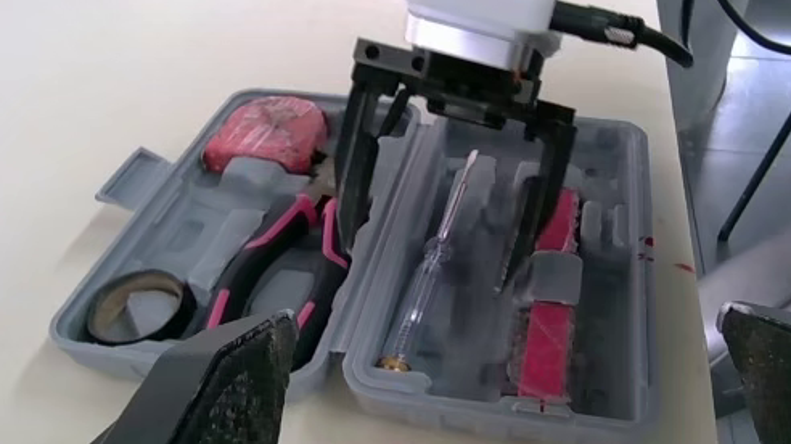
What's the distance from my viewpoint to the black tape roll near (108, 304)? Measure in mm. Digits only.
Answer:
260
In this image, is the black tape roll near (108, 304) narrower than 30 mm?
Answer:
no
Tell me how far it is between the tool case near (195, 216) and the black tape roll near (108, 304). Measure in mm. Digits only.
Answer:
62
